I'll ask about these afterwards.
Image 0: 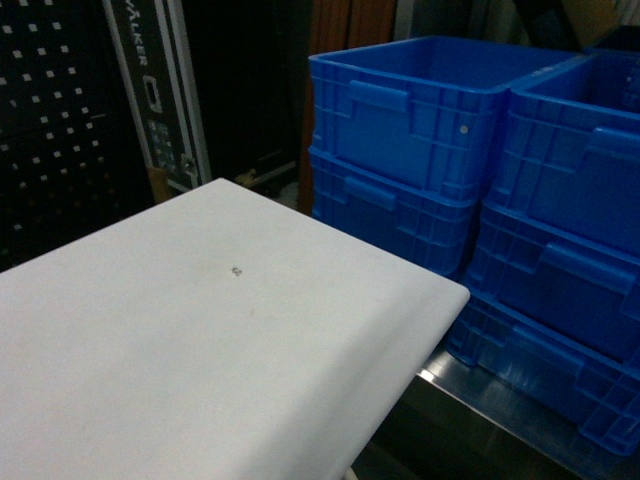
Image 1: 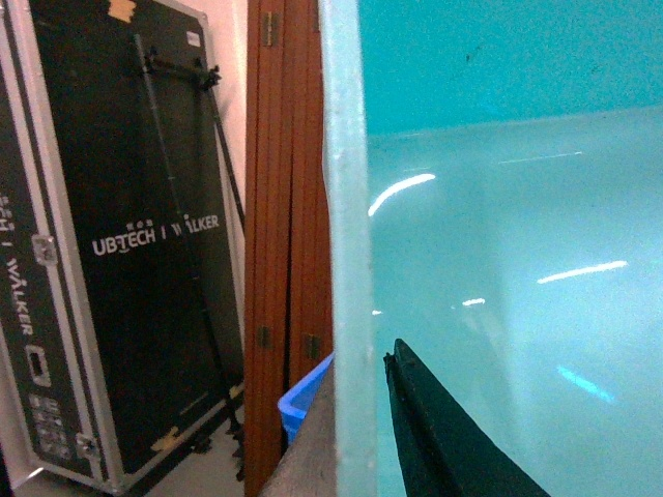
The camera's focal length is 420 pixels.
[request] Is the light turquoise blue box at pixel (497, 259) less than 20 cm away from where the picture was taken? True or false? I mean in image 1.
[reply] true
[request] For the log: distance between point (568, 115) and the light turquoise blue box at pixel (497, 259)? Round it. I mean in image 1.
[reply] 6 cm
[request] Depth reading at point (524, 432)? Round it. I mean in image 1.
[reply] 15 cm
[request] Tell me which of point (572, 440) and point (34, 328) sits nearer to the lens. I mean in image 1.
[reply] point (572, 440)
